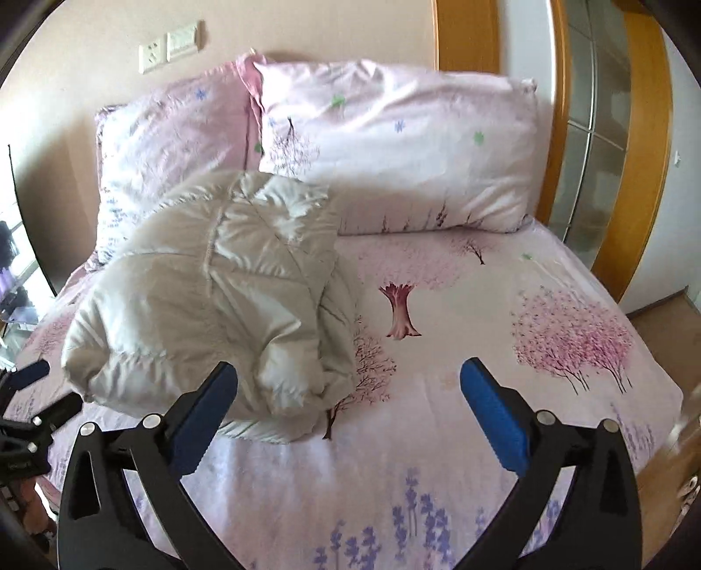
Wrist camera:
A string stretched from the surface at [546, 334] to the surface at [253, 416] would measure 338 mm.
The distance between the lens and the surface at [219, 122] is 396 mm.
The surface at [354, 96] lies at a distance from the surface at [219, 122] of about 255 mm.
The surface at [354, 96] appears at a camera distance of 354 mm.
